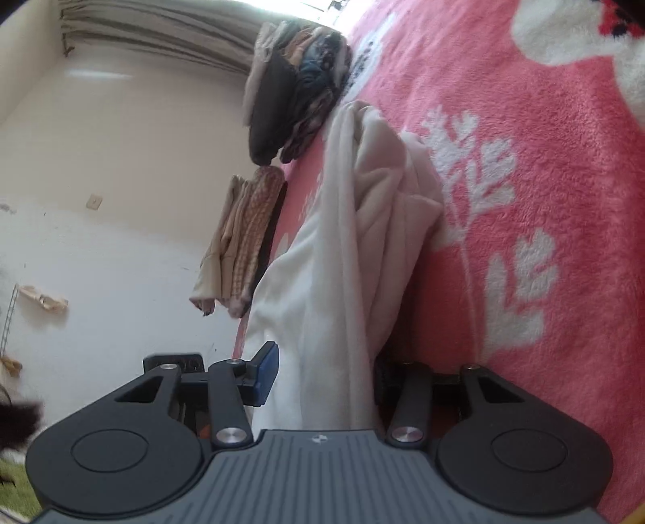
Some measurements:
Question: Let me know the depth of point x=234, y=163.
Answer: ~1710 millimetres

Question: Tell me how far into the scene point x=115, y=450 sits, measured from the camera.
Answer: ~44 millimetres

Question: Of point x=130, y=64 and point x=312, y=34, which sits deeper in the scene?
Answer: point x=130, y=64

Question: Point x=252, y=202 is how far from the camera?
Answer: ~601 millimetres

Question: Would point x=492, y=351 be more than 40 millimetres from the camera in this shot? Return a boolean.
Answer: true

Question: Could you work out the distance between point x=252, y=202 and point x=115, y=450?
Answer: ~596 millimetres

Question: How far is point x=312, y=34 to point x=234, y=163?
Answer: ~1369 millimetres

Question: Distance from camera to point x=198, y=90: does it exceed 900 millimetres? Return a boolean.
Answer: true

